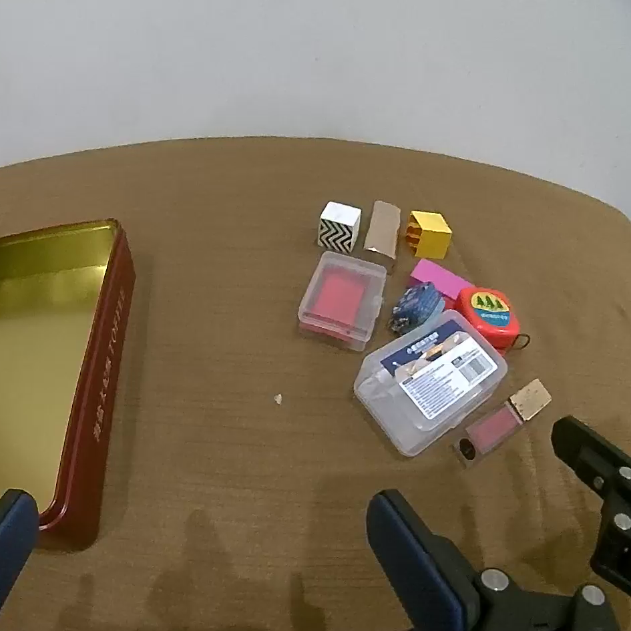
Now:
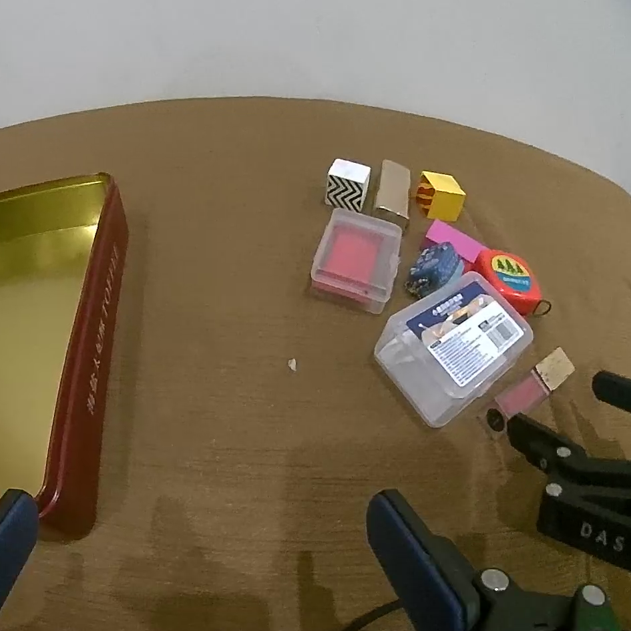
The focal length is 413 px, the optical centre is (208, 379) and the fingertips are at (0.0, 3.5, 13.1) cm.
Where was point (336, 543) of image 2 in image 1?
[321, 563]
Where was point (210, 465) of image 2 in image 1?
[202, 488]
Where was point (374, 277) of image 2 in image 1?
[357, 318]
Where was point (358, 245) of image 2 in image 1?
[344, 287]
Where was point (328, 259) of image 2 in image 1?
[315, 301]
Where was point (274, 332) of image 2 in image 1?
[263, 368]
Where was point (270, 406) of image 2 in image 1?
[258, 436]
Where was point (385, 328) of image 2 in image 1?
[362, 366]
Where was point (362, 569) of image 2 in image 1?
[350, 590]
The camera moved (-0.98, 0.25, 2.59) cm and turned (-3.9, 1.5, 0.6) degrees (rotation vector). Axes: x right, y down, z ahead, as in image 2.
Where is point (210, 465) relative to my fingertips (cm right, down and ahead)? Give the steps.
Match in image 1: (202, 488)
Lens distortion: small
Corrected for the turn = (202, 488) rotated by (3.9, -1.5, -0.6) degrees = (192, 459)
Disparity in x = 192 − 210 = -18 px
Pixels from centre = 192 − 208 = -16 px
Depth = (focal length × move right − pixels from centre × move ahead) / disparity = (413 × (-0.98) − (-16) × 2.59) / (-18) = (-404.74 − (-41.44)) / (-18) = -363.3 / (-18) = 20.2 cm
Right of the camera = (x − centre x) × depth / focal length = (210 − 208) × 20.2 / 413 = 0.1 cm
Down from the camera = (y − centre y) × depth / focal length = (465 − 379) × 20.2 / 413 = 4.2 cm
From the fingertips = (right, down, depth) − fingertips = (0.1, 4.2, 20.2) − (0.0, 3.5, 13.1) = (0.1, 0.7, 7.1) cm
Would the fingertips close on that exact spot? no
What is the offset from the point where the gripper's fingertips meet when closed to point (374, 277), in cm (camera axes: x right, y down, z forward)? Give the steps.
Match in image 1: (357, 318)
Lens distortion: too large to triangulate
Depth by eye ≈ 24.4 cm
Right of the camera ≈ 10.7 cm
Down from the camera ≈ -6.5 cm
From the fingertips = (right, down, depth) − fingertips = (10.7, -6.5, 24.4) − (0.0, 3.5, 13.1) = (10.7, -10.0, 11.3) cm
Would the fingertips close on that exact spot? no
